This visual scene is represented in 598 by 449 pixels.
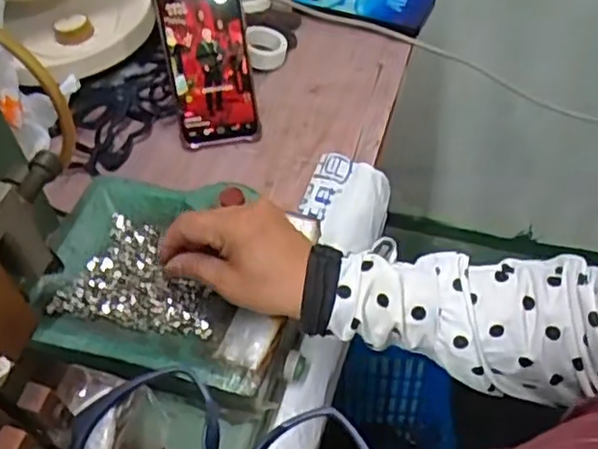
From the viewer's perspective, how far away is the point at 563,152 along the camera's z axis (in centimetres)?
123.0

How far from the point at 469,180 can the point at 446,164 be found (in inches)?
2.88

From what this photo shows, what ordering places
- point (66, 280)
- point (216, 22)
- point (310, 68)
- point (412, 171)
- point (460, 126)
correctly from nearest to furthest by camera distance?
point (66, 280) → point (216, 22) → point (310, 68) → point (460, 126) → point (412, 171)

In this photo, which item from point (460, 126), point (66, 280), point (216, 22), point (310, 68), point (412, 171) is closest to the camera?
point (66, 280)

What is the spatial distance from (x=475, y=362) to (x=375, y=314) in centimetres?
7.1

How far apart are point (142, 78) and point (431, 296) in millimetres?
446

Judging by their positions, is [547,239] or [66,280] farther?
[547,239]

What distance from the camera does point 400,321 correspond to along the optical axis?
16.56 inches

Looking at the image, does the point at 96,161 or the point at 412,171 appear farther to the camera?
the point at 412,171

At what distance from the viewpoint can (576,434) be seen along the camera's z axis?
11.42 inches

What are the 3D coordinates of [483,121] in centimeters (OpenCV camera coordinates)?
(32.7, -18.1, 115.9)

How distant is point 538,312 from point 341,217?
233 millimetres

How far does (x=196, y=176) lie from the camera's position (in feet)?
2.139

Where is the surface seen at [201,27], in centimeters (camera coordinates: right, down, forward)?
(-8.9, -18.1, 60.6)

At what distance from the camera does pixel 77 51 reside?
2.224 feet

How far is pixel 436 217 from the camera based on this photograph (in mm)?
1483

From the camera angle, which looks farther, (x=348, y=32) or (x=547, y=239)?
(x=547, y=239)

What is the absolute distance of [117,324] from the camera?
471mm

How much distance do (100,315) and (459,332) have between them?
0.823 feet

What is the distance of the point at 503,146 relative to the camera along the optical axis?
4.036 ft

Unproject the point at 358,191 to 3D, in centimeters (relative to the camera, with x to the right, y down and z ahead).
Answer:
(5.6, -3.1, 61.7)

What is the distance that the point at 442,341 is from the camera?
419mm

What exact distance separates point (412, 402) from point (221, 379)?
0.664 m
